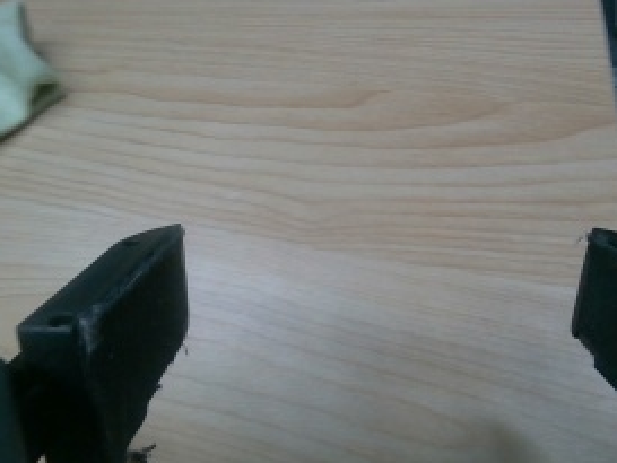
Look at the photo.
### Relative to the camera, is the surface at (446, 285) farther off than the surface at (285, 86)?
nope

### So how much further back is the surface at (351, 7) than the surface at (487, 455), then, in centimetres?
14.4cm

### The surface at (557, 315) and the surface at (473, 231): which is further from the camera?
the surface at (473, 231)

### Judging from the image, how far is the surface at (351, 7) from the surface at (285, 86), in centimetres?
7.4cm

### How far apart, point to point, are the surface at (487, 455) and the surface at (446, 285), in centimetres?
4.8cm

